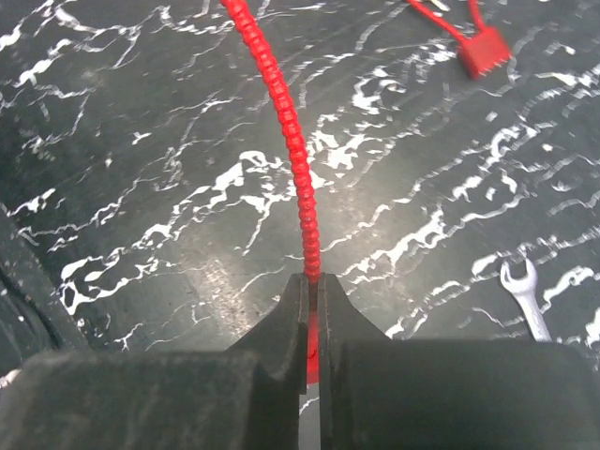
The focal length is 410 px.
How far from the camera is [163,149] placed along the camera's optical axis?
358 millimetres

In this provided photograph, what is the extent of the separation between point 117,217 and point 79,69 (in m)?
0.13

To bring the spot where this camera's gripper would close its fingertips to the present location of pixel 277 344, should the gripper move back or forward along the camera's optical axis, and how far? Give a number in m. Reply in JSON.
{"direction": "back", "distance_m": 0.067}

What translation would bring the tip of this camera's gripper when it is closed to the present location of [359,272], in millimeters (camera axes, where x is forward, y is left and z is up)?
(212, -47, -22)

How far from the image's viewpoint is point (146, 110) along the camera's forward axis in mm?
357

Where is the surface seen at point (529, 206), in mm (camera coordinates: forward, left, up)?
(359, -210, 17)

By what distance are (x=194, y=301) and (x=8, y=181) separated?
7.42 inches

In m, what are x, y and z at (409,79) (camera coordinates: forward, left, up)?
(0.356, -0.097, 0.129)

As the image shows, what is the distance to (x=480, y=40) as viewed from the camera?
13.26 inches

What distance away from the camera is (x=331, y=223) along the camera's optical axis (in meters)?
0.36

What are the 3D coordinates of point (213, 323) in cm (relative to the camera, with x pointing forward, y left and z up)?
(36.2, 7.6, -8.7)

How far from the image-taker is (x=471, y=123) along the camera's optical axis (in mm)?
357

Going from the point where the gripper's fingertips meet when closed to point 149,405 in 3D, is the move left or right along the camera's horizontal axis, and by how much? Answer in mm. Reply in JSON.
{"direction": "left", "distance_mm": 18}

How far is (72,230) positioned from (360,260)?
252mm

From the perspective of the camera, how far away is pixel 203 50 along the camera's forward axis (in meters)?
0.35

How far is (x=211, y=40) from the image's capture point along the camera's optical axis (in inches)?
13.98

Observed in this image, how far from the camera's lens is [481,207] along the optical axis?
1.179ft

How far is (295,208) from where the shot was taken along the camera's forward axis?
0.36m

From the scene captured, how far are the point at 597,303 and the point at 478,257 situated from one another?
124 millimetres

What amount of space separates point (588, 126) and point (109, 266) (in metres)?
0.45

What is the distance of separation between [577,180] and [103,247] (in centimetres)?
42.9

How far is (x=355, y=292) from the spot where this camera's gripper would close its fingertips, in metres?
0.22
